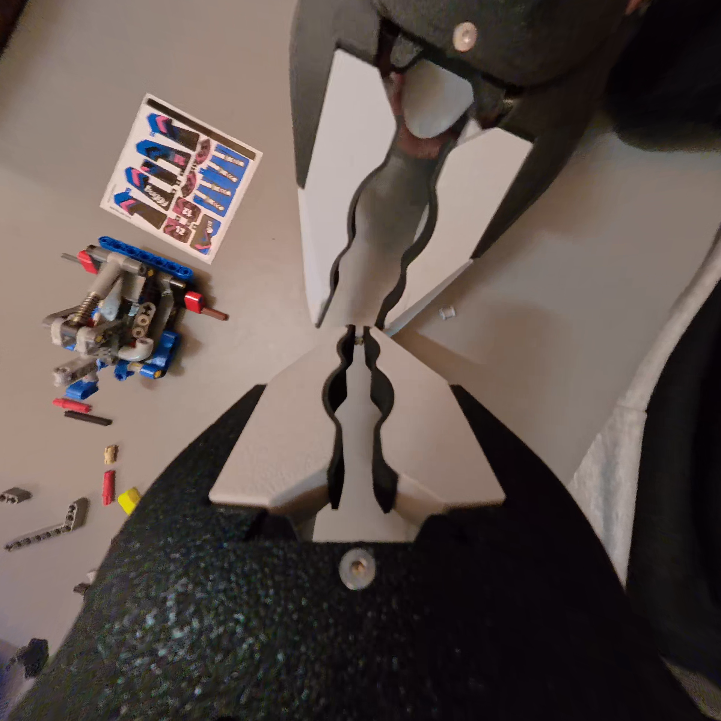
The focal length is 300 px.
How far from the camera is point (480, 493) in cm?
6.6

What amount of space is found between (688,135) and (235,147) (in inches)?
10.74

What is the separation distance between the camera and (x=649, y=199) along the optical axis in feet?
0.596

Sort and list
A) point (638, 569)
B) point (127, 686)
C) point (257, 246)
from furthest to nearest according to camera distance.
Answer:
1. point (638, 569)
2. point (257, 246)
3. point (127, 686)

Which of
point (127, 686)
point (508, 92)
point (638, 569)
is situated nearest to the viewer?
point (127, 686)

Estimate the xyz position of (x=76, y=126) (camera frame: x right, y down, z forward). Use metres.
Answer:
(-0.187, -0.154, 0.200)

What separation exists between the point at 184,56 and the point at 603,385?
1.109 ft

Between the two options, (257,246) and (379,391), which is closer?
(379,391)

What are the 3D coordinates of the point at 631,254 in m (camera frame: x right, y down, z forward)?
(0.165, -0.065, 0.185)

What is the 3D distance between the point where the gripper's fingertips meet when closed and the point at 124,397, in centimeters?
17.9

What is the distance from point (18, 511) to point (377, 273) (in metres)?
0.311

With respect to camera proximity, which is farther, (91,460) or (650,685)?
(91,460)

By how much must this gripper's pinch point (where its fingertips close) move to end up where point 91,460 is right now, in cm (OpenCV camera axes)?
(-19.2, 8.6, 6.3)

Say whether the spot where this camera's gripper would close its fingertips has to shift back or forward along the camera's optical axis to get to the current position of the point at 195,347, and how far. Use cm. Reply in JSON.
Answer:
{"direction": "forward", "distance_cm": 5.3}

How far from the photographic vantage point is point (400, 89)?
121 millimetres

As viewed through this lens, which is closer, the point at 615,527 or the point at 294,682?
the point at 294,682

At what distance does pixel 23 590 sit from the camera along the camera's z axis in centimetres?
22.5

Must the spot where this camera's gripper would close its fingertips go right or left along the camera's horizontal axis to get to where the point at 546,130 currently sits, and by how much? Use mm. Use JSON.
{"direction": "right", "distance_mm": 60}

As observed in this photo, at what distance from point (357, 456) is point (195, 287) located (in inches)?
6.21

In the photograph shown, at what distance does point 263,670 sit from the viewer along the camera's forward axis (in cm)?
4.0

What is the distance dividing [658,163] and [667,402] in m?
0.158

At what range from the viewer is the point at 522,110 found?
0.314 feet

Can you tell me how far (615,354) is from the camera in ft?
0.621

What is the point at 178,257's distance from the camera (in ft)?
0.663

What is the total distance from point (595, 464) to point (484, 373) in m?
0.142

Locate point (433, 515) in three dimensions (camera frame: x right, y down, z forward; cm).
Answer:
(1.5, 3.1, 6.0)

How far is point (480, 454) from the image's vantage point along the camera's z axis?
0.244 feet
